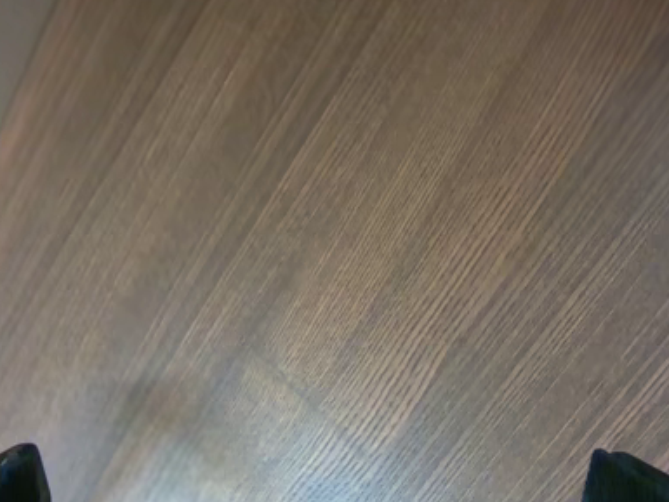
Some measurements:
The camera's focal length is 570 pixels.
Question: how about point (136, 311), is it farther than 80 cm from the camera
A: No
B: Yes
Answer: A

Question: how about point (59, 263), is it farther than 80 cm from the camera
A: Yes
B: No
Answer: B

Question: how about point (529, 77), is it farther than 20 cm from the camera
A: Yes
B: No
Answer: A

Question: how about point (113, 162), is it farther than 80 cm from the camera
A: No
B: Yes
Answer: A

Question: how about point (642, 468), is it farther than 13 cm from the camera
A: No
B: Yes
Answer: A

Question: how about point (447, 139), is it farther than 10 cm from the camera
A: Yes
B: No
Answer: A

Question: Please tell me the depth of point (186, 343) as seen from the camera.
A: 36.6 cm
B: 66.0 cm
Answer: A

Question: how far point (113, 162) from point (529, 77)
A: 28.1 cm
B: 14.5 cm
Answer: A

